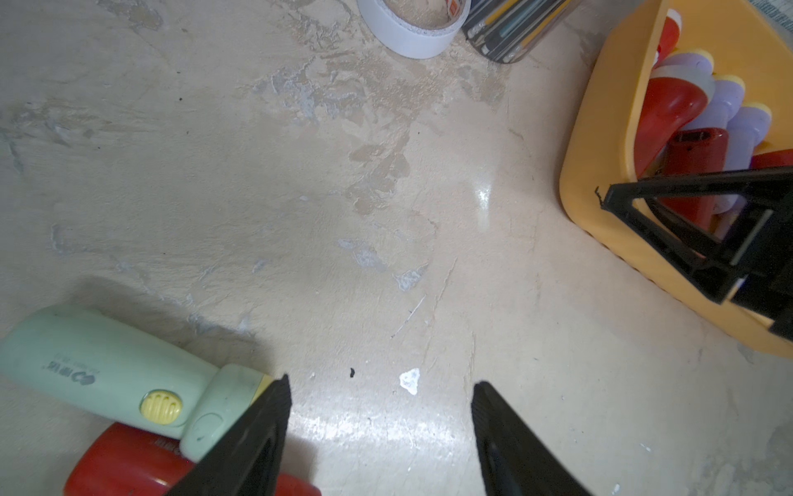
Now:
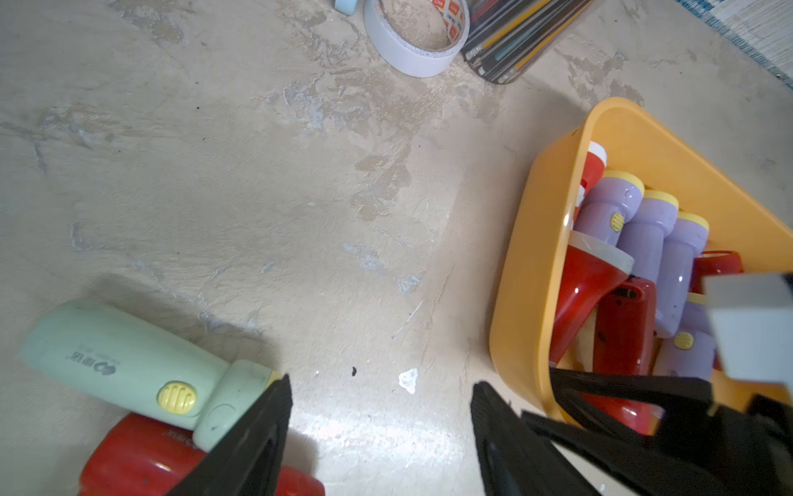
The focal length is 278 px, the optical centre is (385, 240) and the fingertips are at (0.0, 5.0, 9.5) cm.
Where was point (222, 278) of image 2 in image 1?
[211, 279]
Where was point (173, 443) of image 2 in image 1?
[160, 452]
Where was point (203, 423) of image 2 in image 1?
[189, 433]
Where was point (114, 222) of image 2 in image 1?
[96, 223]
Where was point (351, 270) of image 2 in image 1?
[347, 267]
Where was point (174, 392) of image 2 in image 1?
[157, 401]
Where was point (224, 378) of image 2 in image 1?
[211, 385]
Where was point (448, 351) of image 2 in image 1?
[452, 350]
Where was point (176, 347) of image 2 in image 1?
[161, 353]
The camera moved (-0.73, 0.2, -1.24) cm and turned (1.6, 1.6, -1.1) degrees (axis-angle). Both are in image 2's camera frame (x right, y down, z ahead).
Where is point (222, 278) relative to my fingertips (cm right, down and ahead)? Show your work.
Same point in image 1: (211, 279)
Lens distortion: small
Without the rotation = (211, 279) rotated by (-1.6, -1.6, 1.1) degrees = (198, 284)
Shift in x = 198 - 222 = -24 px
Pixels from centre = 198 - 385 = -187 px
Depth = (focal length × move right - pixels from centre × move ahead) / shift = (278 × (-0.73) - (-187) × (-1.24)) / (-24) = (-202.94 - 231.88) / (-24) = -434.82 / (-24) = 18.1 cm
Right of the camera ≈ -10.6 cm
Down from the camera ≈ 2.3 cm
From the fingertips = (right, down, depth) - fingertips = (-10.6, 2.3, 18.1) - (0.0, 5.0, 9.5) = (-10.6, -2.7, 8.6) cm
Would closing now pinch that exact spot? no
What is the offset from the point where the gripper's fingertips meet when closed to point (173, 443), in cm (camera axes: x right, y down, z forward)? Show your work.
Same point in image 1: (160, 452)
Lens distortion: small
Without the rotation = (160, 452) rotated by (-1.6, -1.6, 1.1) degrees = (137, 465)
Shift in x = 137 - 173 = -36 px
Pixels from centre = 137 - 385 = -248 px
Depth = (focal length × move right - pixels from centre × move ahead) / shift = (278 × (-0.73) - (-248) × (-1.24)) / (-36) = (-202.94 - 307.52) / (-36) = -510.46 / (-36) = 14.2 cm
Right of the camera ≈ -10.8 cm
Down from the camera ≈ 9.8 cm
From the fingertips = (right, down, depth) - fingertips = (-10.8, 9.8, 14.2) - (0.0, 5.0, 9.5) = (-10.8, 4.8, 4.7) cm
Would closing now pinch that exact spot? no
